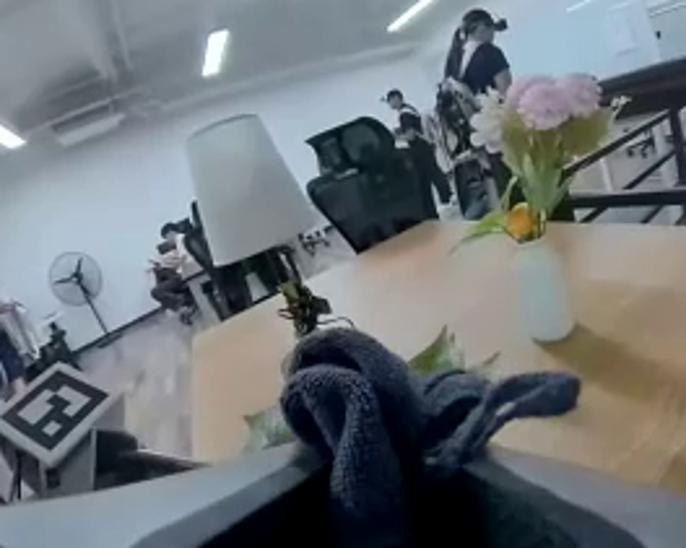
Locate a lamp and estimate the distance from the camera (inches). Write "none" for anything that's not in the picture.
(253, 198), 18.9 inches
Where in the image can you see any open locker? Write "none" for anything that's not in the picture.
none
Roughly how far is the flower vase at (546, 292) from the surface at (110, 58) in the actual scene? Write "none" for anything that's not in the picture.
211.9 inches
